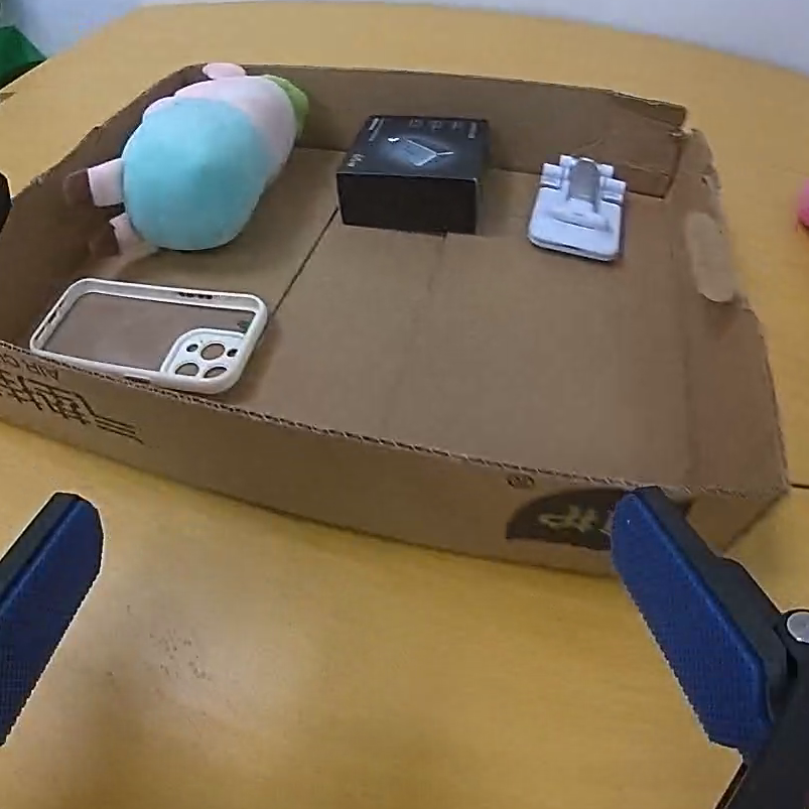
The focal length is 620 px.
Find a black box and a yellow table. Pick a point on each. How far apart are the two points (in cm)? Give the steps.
Black box: pixel (412, 174), depth: about 41.5 cm
Yellow table: pixel (251, 671), depth: about 23.3 cm
Offset in the image plane: about 26.4 cm
Depth offset = 41.5 - 23.3 = 18.2 cm
Distance = sqrt(offset in the image plane^2 + depth offset^2) = sqrt(26.4^2 + 18.2^2) = 32.1 cm
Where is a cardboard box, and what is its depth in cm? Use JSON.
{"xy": [353, 450], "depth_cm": 22.7}
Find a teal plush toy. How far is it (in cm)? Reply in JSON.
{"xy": [191, 177], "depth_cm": 37.1}
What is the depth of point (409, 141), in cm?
45.1
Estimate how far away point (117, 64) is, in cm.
80.4
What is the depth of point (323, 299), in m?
0.396
